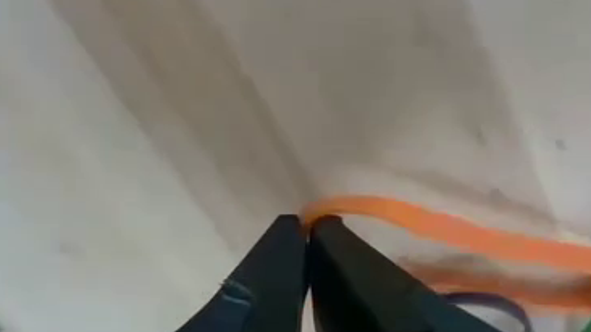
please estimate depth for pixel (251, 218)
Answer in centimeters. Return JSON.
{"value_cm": 12.0}
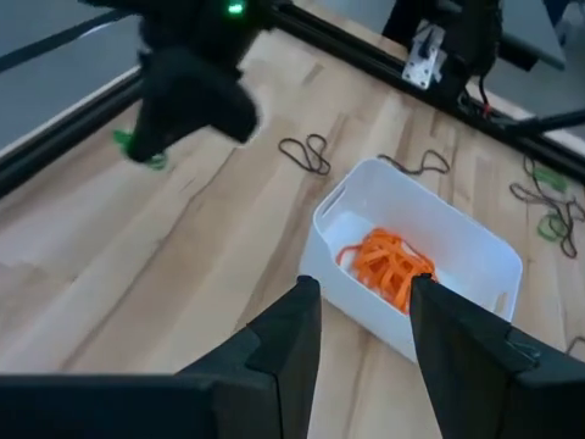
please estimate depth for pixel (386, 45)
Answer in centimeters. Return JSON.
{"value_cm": 77.2}
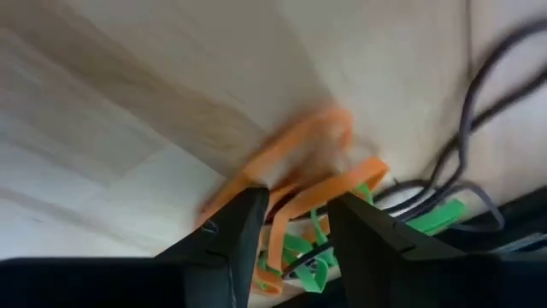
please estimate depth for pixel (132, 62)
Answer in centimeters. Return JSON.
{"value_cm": 6.1}
